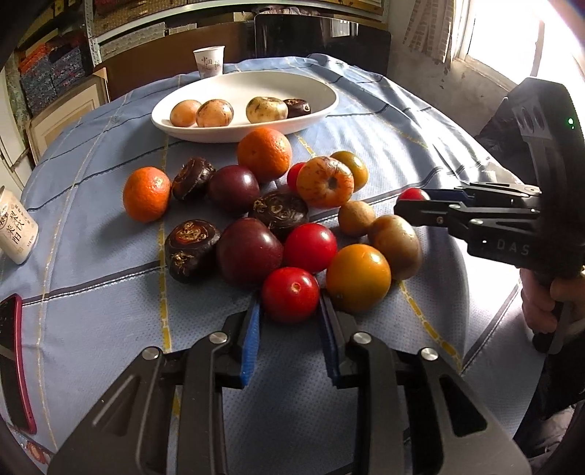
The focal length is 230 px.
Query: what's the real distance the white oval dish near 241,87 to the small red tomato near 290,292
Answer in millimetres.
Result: 385
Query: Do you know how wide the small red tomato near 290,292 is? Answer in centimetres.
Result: 2.9
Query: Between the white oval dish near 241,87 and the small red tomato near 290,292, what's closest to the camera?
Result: small red tomato
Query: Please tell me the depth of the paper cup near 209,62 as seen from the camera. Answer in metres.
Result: 0.360
